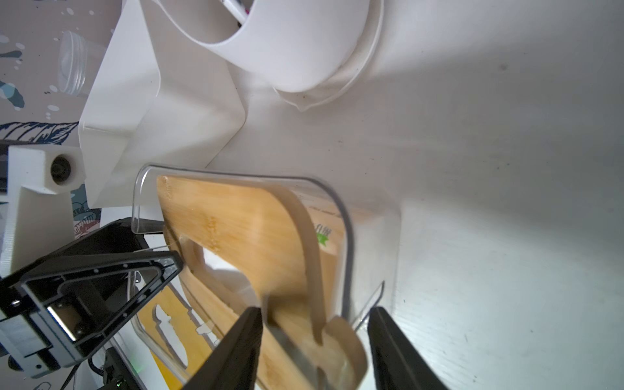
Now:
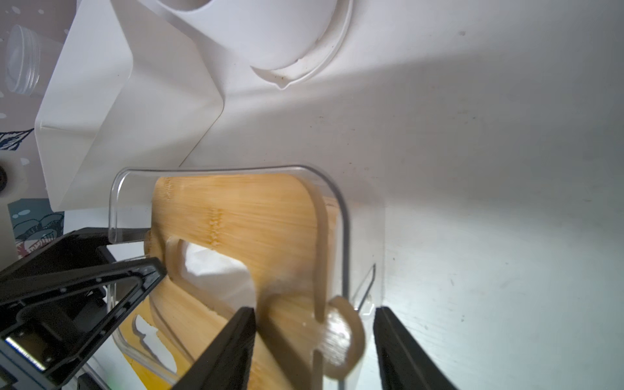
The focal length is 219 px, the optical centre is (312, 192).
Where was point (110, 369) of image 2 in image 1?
[132, 349]
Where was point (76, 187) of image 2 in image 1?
[111, 186]
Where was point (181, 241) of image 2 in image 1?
moved
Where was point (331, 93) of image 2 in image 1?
[353, 116]
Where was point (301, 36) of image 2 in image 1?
[324, 62]
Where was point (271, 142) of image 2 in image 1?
[289, 158]
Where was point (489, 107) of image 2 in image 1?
[524, 150]
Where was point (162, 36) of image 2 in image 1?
[192, 49]
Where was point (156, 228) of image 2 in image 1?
moved
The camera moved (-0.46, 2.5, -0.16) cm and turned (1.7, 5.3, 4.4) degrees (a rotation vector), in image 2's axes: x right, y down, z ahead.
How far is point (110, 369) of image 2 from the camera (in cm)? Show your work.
In image 1: (132, 349)
Lens distortion: small, but non-square pixels can throw off triangulation
Estimated depth: about 37.5 cm
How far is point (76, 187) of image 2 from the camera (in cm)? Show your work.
In image 1: (111, 186)
Lens distortion: small
With the camera's turn undone = (111, 186) rotated by (-1.7, -5.3, -4.4) degrees = (70, 210)
Disparity in y = 210 - 187 = 23 px
Pixels from centre = 210 - 192 = 18 px
Depth = (focal length * move down - pixels from centre * move ahead) / disparity = (219 * 2.5 - 18 * (-0.16)) / 23 = (547.5 - (-2.88)) / 23 = 550.38 / 23 = 23.9 cm
